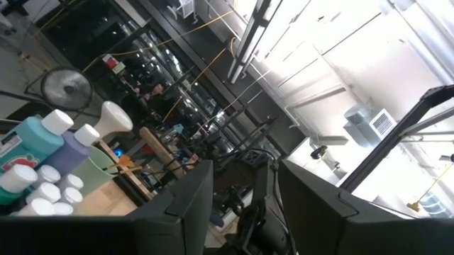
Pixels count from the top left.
[request] How far into the scene is the teal tall bottle at x=29, y=144, counting from the camera? (Unit: cm) Tell me briefly.
[reply] Roughly 26.8 cm.
[request] open gripper how much for the cap at x=57, y=122? (Unit: cm) Tell me briefly.
[reply] Just about 2.7 cm.
